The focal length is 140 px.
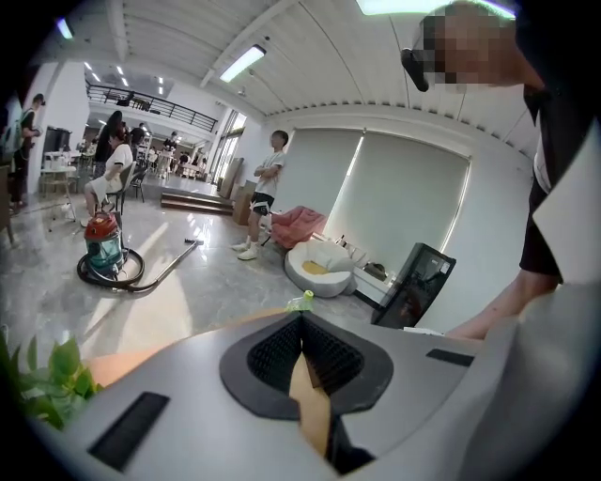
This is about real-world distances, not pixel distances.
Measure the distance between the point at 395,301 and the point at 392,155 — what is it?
210.6 cm

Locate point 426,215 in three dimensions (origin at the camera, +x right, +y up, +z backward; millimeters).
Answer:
(1779, 370, -1560)

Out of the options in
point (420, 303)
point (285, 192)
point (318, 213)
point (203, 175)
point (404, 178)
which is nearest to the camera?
point (420, 303)

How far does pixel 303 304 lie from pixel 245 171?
4257mm

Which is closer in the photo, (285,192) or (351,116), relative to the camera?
(351,116)

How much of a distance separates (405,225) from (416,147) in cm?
127.0

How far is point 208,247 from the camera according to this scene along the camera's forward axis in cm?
168.7

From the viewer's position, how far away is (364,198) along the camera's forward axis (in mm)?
2099

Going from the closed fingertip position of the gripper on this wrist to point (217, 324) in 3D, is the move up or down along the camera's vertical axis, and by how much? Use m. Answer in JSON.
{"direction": "down", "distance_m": 0.518}

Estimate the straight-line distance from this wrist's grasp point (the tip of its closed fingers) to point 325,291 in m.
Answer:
1.573

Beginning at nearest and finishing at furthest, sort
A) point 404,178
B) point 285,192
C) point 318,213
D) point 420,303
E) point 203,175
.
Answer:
point 420,303 → point 404,178 → point 318,213 → point 285,192 → point 203,175

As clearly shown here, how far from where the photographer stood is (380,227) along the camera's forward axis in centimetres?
195.8

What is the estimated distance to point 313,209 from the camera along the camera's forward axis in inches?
105.38

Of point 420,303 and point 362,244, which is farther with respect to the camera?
point 362,244

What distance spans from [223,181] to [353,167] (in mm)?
3810

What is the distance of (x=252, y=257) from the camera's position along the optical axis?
1.863 meters

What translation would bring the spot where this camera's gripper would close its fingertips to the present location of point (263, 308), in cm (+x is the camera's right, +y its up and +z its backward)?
(-31.6, -52.8, -104.4)

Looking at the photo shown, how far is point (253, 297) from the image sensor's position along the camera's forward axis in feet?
4.048

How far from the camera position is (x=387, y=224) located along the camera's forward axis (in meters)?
1.901

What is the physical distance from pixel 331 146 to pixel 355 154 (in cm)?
54.6

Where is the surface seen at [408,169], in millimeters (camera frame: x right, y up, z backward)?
(1642, 1084, -1665)

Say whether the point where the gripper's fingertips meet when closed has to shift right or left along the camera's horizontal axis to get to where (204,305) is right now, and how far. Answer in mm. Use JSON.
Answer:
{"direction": "left", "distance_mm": 728}

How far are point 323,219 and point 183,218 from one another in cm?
252.5

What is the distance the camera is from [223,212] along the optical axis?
10.653 ft

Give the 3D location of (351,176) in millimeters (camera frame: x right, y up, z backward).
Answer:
(905, 1131, -2216)

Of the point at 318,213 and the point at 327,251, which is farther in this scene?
the point at 318,213

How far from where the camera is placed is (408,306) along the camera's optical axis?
115.0 cm
